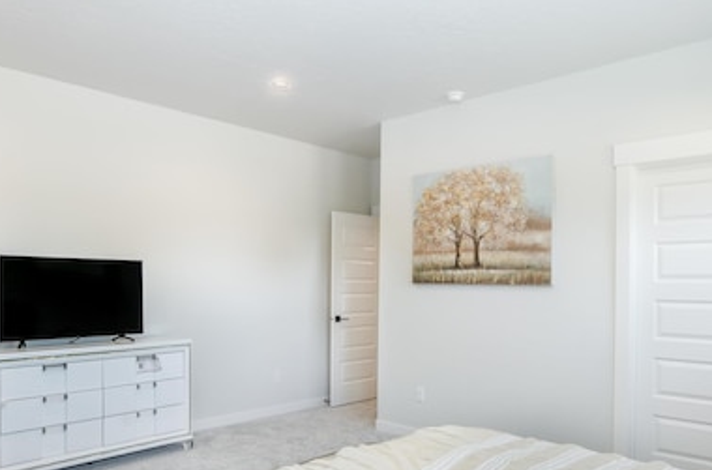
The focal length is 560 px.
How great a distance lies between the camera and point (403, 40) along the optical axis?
317cm

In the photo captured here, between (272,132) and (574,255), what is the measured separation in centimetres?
293

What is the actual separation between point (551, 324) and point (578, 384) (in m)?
0.41

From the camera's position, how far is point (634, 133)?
3.37 m

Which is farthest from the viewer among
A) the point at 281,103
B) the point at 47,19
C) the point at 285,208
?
the point at 285,208

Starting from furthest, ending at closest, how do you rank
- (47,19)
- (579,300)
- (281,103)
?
1. (281,103)
2. (579,300)
3. (47,19)

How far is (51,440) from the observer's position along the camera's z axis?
340cm

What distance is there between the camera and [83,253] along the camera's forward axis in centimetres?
405

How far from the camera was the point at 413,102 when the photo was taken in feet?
14.0

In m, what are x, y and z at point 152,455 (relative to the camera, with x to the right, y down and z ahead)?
(-1.44, 1.57, 3.90)

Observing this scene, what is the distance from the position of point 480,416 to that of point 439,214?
60.4 inches

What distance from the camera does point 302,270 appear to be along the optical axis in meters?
5.50

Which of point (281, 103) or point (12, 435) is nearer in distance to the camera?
point (12, 435)

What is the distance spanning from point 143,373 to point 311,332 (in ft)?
6.58

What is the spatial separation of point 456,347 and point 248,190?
7.69 feet

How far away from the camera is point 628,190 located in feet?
11.0

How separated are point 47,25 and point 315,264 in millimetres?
3200

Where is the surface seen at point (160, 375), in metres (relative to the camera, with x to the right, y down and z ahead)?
(-1.39, 1.00, 3.92)

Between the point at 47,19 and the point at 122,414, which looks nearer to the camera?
the point at 47,19

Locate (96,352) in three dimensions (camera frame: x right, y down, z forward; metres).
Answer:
(-1.69, 0.77, 3.61)

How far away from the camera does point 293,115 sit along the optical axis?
4.65 meters

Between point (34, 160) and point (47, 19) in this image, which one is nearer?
point (47, 19)

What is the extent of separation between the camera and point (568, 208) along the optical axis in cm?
364
